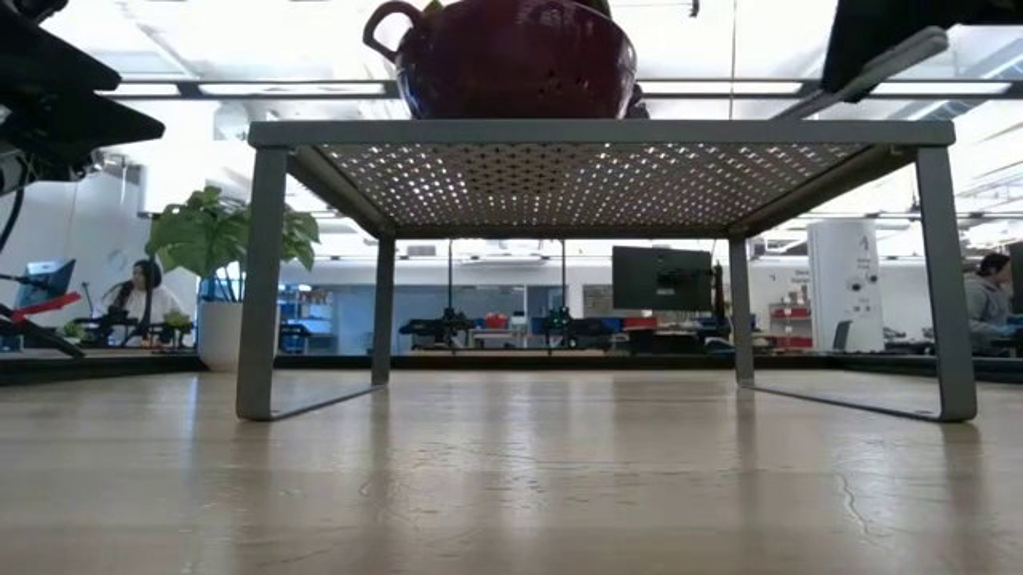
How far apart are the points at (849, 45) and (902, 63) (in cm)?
2.9
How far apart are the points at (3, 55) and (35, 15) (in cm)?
10.0
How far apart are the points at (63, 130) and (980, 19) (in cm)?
58.3
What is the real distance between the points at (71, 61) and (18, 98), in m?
0.099
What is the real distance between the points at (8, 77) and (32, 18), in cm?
11.1
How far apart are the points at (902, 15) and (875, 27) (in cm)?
1.1
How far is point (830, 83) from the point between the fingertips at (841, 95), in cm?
1.0
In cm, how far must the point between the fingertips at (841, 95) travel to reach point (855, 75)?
1.3
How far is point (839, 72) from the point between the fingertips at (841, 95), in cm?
1.3
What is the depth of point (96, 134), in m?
0.361
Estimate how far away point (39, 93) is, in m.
0.358
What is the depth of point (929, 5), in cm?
25.0
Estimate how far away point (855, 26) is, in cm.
25.3
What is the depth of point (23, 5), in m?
0.346
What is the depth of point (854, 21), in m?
0.254
